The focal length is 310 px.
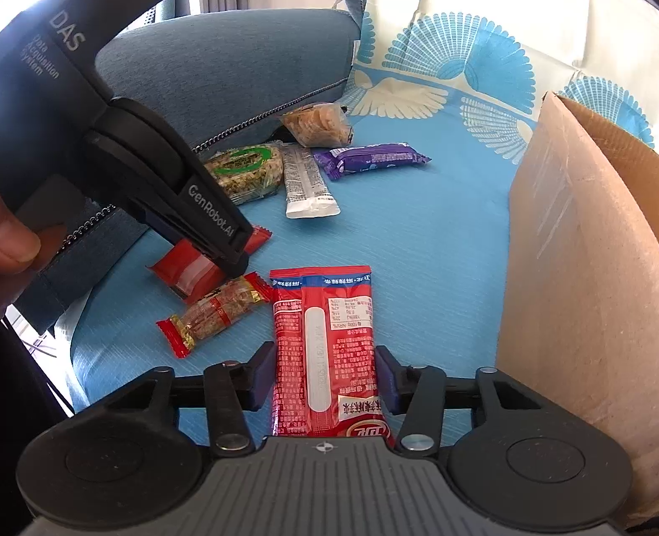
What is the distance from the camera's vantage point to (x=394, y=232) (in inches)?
9.71

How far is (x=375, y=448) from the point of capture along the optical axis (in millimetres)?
55

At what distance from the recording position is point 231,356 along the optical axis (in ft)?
0.553

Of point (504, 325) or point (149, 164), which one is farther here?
point (504, 325)

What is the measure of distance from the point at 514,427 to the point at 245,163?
0.898 feet

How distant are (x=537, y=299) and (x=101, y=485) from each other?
7.40 inches

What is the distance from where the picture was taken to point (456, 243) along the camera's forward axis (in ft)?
0.797

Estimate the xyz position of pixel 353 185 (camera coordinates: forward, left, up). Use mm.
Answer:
(290, -23, 78)

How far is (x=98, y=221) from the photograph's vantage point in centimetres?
18.7

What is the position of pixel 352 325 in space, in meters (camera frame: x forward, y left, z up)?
(0.152, -0.011, -0.028)

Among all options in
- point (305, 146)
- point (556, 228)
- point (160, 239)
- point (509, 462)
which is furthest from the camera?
point (305, 146)

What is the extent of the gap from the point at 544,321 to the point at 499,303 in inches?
3.25

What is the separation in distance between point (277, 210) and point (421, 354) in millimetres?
163

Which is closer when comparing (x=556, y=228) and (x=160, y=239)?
(x=556, y=228)

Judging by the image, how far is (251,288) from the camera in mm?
188

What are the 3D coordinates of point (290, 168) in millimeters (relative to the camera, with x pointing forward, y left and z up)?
(285, 37, 94)

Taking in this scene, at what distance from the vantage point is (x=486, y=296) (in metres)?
0.206

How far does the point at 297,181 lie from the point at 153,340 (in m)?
0.174

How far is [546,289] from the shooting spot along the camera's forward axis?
0.133m

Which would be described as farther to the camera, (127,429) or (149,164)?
(149,164)

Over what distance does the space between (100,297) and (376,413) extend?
210mm

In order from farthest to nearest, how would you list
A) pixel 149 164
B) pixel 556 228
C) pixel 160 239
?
1. pixel 160 239
2. pixel 556 228
3. pixel 149 164

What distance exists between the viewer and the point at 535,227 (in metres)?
0.183
